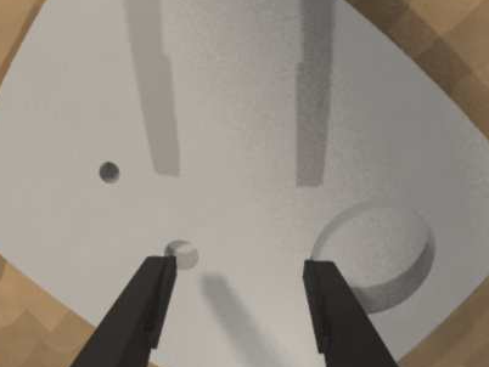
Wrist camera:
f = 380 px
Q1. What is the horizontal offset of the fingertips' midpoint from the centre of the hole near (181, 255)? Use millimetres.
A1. approximately 25 millimetres

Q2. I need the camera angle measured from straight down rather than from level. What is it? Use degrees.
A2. approximately 18 degrees

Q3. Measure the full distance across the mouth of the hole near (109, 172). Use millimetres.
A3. approximately 8 millimetres

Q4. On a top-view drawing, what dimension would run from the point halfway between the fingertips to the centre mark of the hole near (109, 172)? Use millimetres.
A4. approximately 54 millimetres

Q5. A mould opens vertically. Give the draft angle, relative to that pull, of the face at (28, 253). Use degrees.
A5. approximately 90 degrees

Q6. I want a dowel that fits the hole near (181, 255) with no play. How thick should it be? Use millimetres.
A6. approximately 13 millimetres

